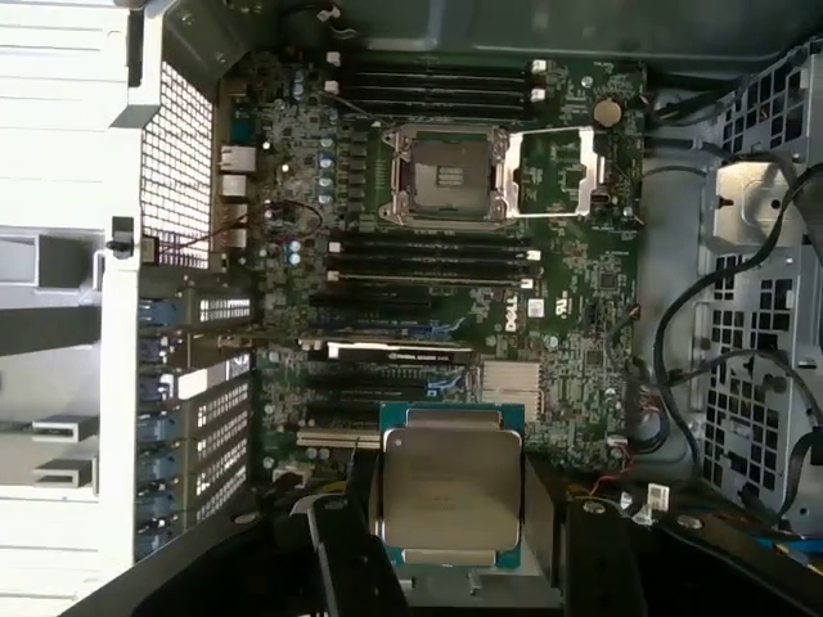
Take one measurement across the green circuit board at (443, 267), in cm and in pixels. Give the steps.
Physical size ~ 29.0 cm
Edge pixels: (250, 264), (636, 271)
Size in the image = sqrt((636 - 250)**2 + (271 - 264)**2) = 386 px
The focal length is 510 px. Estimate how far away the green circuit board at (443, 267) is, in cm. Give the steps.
Depth = focal length * physical size / size in the image = 510 * 29.0 / 386 = 38.3 cm
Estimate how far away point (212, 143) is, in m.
0.340
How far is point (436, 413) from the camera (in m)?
0.160
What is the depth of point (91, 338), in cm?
39.8
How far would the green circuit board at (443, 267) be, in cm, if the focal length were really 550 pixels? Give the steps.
Depth = focal length * physical size / size in the image = 550 * 29.0 / 386 = 41.3 cm
